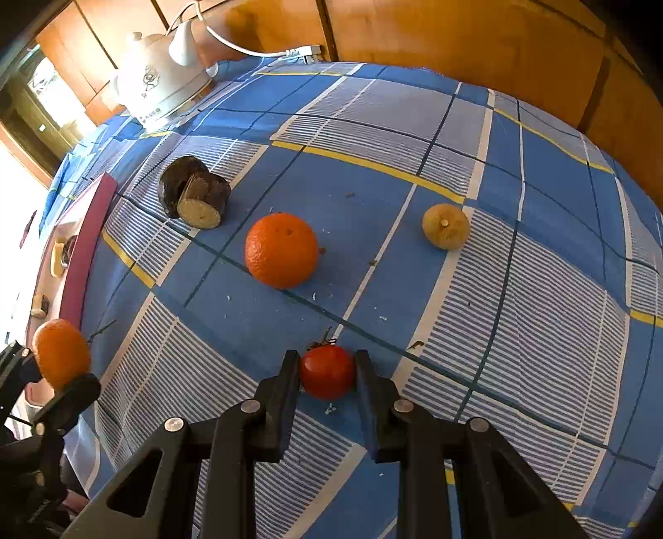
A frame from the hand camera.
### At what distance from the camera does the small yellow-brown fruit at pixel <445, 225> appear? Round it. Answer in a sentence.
The photo places the small yellow-brown fruit at pixel <445, 225> at a depth of 12cm.

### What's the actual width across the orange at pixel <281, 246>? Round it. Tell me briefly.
The true width of the orange at pixel <281, 246> is 4cm.

